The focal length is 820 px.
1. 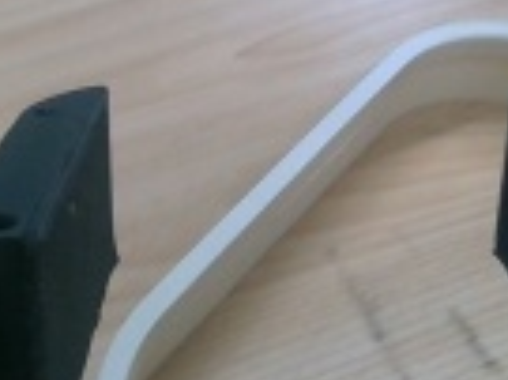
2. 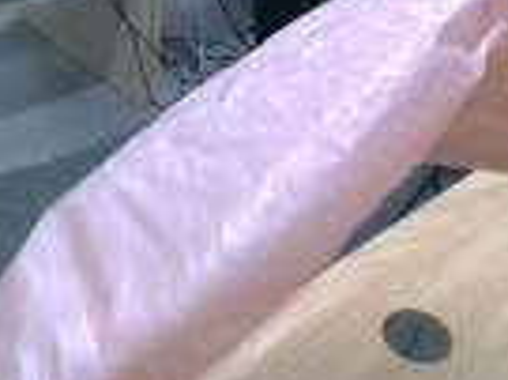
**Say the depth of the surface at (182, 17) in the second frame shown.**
Approx. 218.8 cm.

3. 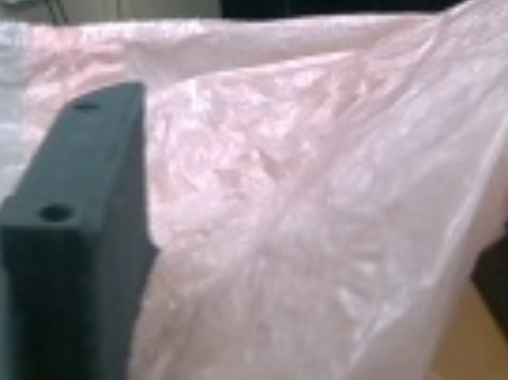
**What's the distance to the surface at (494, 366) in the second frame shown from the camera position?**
Approx. 57.3 cm.

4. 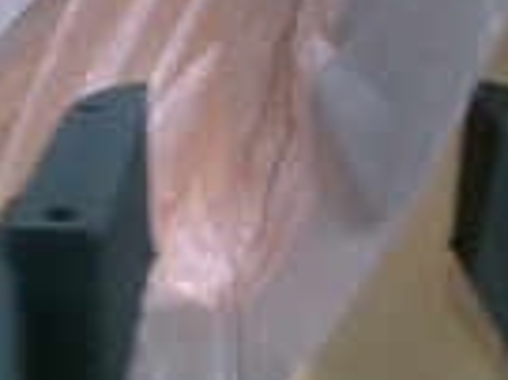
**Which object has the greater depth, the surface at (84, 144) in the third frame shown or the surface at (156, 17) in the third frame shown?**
The surface at (156, 17) in the third frame shown.

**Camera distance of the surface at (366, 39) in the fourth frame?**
Approx. 10.0 cm.

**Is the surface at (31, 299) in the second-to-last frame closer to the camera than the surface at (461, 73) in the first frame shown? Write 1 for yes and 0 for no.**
1

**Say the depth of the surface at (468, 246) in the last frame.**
Approx. 10.5 cm.

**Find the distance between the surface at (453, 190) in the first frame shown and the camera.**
Approx. 23.8 cm.

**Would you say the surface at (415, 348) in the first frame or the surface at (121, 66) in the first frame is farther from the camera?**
The surface at (121, 66) in the first frame.

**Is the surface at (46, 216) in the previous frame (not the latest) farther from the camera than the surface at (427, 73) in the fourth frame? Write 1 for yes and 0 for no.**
0

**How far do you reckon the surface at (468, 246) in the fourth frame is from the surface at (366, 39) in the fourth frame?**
Approx. 2.9 cm.

